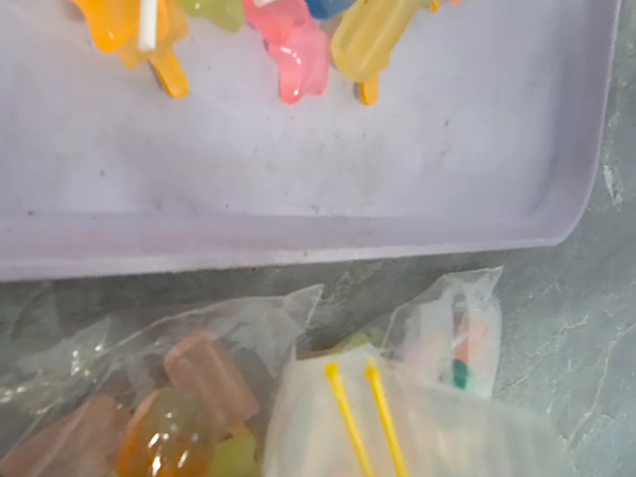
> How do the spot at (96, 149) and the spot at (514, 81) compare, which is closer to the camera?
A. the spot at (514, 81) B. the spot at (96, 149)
B
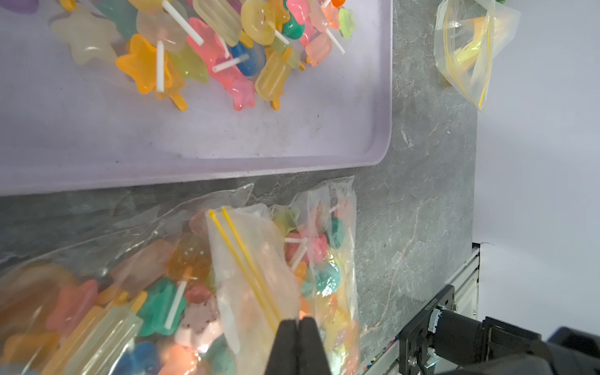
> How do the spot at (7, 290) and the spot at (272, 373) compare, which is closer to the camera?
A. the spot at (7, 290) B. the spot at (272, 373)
B
